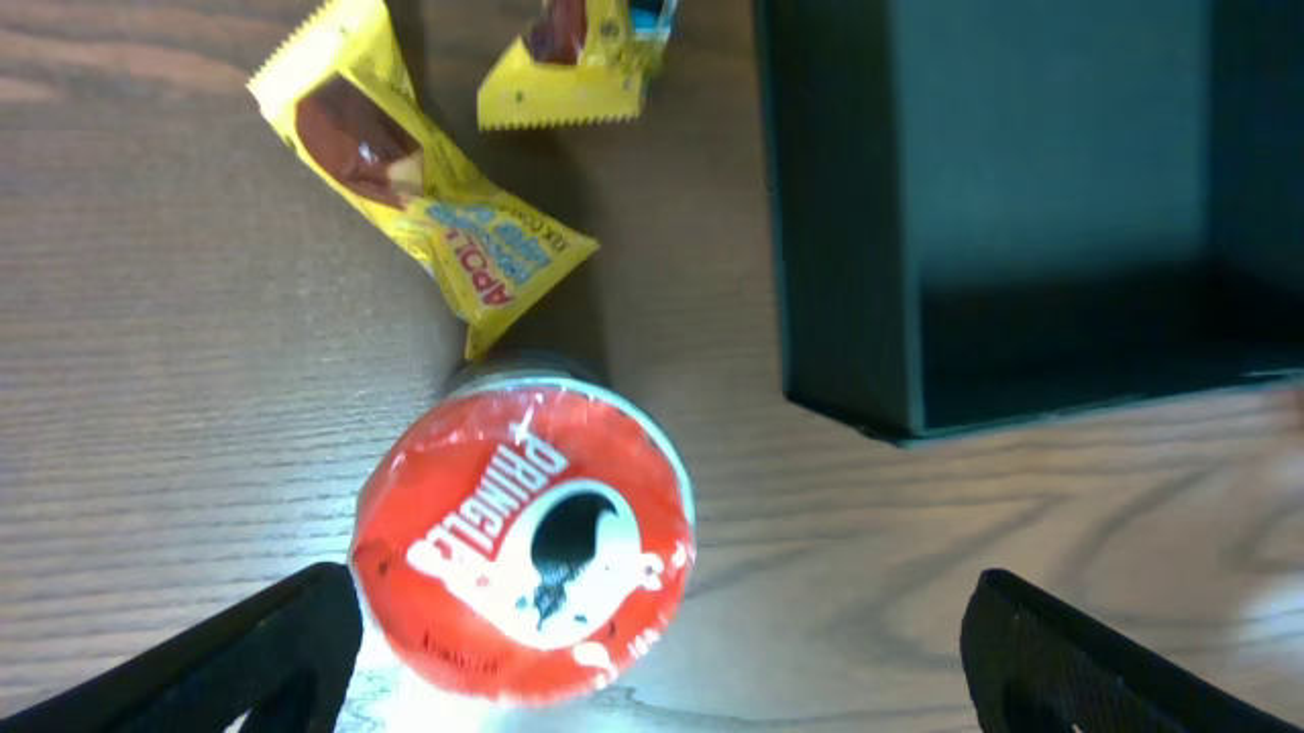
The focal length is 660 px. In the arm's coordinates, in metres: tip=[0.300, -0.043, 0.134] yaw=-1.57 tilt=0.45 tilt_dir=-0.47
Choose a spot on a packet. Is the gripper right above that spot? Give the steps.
Packet: pixel (567, 78)
Where the gripper would land: (606, 515)
Gap right in the picture ≈ -0.003 m
Gap up in the picture ≈ 0.115 m
Picture right, in the arm's axes = (cos(yaw), sin(yaw)) = (cos(-1.57), sin(-1.57)) = (0.001, -1.000)
Picture up, in the arm's axes = (-sin(yaw), cos(yaw)) = (1.000, 0.001)
Move = gap right · picture right + gap up · picture up = -0.003 · (0.001, -1.000) + 0.115 · (1.000, 0.001) = (0.115, 0.003) m
Target = tip + move = (0.300, -0.043) + (0.115, 0.003) = (0.415, -0.040) m
Length of the move = √(0.115² + 0.003²) = 0.115 m
Lined up (within 0.02 m)? 0.115 ≥ 0.02, so no
